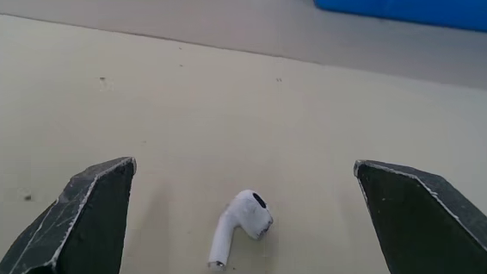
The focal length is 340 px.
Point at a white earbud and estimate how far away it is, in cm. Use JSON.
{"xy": [247, 212], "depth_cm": 12.4}
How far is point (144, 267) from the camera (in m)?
0.107
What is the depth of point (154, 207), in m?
0.123
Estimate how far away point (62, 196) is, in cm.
7.1
